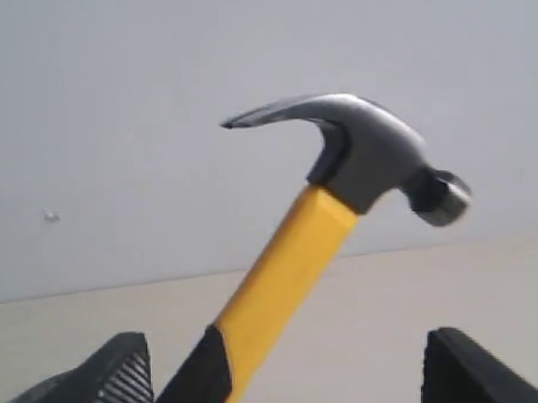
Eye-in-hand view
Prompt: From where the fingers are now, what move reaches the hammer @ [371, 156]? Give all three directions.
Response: 4.3 cm to the right / 0.4 cm up / 16.3 cm forward

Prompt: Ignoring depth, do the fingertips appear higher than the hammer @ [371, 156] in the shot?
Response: no

